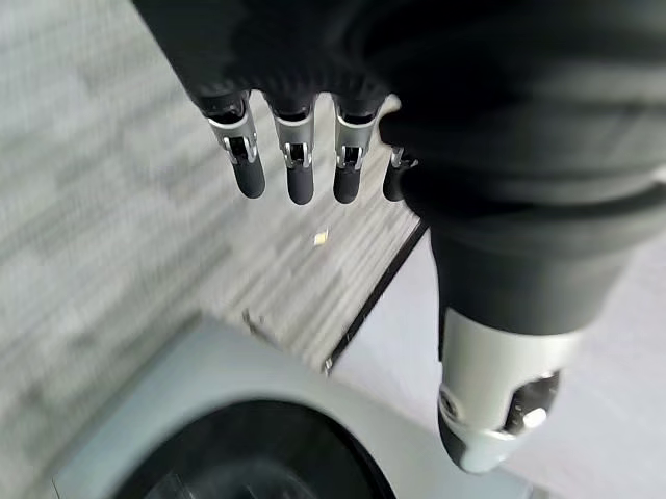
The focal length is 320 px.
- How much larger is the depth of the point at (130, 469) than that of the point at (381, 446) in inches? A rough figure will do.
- 4 inches
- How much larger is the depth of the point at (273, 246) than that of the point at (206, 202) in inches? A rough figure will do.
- 7 inches
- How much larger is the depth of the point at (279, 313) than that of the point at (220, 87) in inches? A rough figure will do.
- 34 inches
